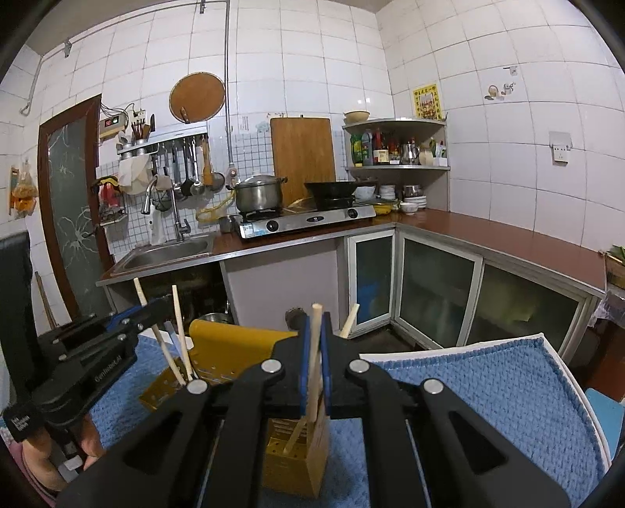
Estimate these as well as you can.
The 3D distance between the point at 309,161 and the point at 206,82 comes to 0.891 meters.
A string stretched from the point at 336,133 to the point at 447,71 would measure 0.959 meters.
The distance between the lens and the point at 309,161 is 1.513 meters.
